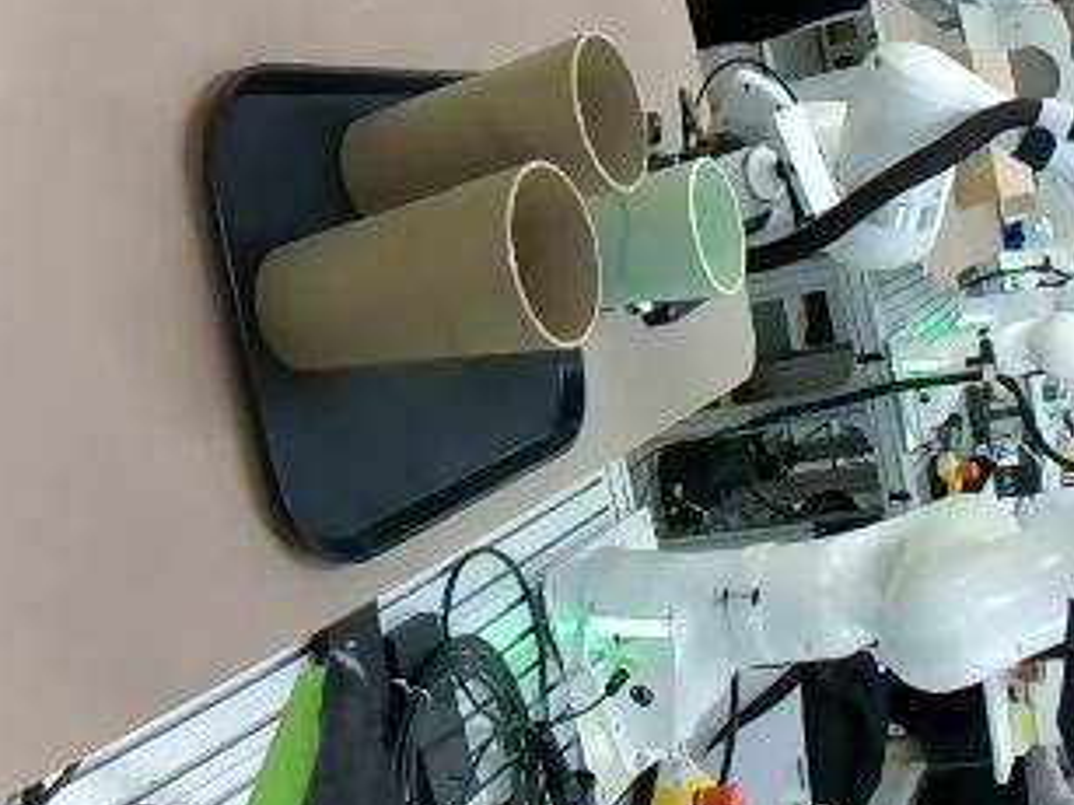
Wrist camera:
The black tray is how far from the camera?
680 mm
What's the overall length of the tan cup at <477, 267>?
174 mm
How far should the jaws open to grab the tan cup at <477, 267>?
73 mm
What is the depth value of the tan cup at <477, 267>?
549 mm
